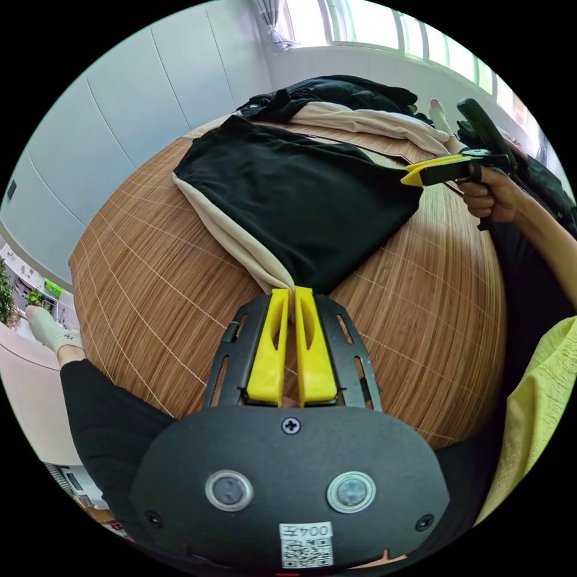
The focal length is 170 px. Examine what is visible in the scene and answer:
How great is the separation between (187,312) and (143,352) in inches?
4.07

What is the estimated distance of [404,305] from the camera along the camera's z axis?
0.184 meters

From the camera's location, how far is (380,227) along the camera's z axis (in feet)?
0.693

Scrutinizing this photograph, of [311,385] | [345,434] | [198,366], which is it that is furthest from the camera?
[198,366]

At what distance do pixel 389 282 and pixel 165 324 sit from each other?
1.013 feet

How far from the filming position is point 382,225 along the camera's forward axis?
0.696ft

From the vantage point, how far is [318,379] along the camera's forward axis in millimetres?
68

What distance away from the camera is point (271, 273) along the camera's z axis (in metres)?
0.184

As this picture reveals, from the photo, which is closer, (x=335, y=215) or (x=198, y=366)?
(x=198, y=366)

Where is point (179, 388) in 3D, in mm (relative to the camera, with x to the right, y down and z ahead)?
(-143, 121, 169)

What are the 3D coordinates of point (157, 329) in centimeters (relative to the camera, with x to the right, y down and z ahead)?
(-19.4, 5.2, 19.8)

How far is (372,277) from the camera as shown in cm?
20.0

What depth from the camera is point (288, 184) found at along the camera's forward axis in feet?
0.834

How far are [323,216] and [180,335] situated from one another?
0.260 metres

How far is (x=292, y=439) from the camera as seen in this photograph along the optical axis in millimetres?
42

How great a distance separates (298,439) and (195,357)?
0.187 metres

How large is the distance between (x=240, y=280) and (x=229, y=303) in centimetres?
3.3

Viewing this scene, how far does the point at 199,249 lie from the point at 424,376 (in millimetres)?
360

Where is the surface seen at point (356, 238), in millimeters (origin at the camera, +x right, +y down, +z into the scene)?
(87, -73, 210)

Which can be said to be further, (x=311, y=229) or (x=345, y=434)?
(x=311, y=229)

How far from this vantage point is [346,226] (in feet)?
0.730

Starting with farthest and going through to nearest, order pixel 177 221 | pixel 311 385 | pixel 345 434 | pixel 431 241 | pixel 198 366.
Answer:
pixel 177 221
pixel 431 241
pixel 198 366
pixel 311 385
pixel 345 434

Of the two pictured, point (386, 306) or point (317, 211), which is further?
point (317, 211)
